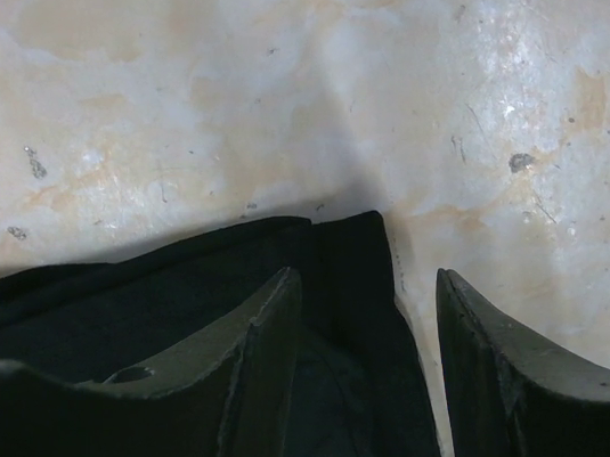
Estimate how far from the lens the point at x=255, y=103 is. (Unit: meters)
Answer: 0.153 meters.
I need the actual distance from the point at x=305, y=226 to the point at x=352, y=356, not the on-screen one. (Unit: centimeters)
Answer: 5.1 centimeters.
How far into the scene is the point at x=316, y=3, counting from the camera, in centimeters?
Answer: 14.2 centimeters.
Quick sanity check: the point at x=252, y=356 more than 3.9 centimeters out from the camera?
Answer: Yes.
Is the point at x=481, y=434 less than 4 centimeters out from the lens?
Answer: No.
